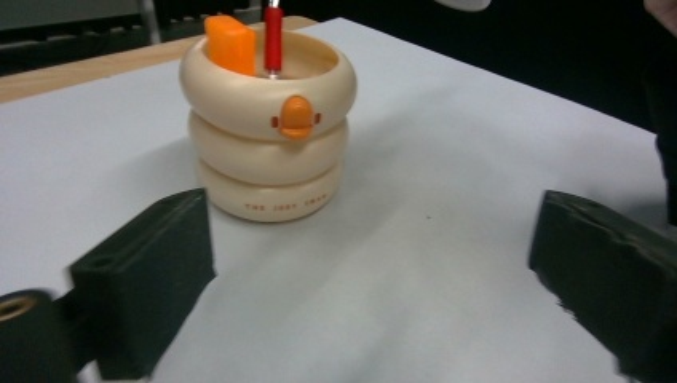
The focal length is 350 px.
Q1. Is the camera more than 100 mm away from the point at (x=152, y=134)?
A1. Yes.

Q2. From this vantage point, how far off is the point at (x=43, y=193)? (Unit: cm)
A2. Depth: 22.6 cm.

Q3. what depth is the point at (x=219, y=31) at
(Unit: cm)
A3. It's 17.2 cm away.

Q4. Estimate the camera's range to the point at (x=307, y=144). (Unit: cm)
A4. Roughly 19.8 cm from the viewpoint.

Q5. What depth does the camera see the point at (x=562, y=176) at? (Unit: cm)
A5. Around 32.9 cm.

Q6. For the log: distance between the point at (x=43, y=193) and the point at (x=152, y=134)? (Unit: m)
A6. approx 0.088 m

